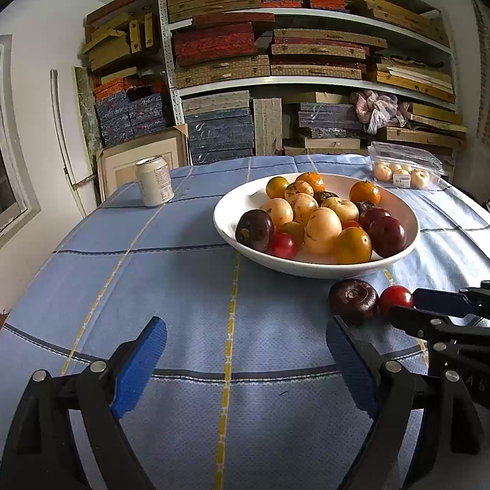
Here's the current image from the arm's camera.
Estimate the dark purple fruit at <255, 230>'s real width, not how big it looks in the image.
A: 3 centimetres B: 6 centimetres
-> A: 3 centimetres
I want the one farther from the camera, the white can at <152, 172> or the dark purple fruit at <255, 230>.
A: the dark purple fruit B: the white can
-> B: the white can
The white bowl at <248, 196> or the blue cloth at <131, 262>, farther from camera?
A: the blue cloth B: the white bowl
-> B: the white bowl
